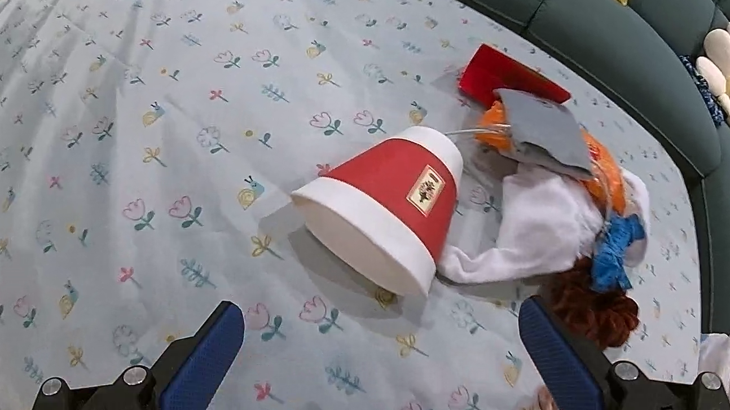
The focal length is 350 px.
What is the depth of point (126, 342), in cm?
13.8
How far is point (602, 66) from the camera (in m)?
0.631
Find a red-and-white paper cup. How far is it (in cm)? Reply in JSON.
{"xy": [382, 208], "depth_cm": 17.1}
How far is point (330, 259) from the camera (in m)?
0.193
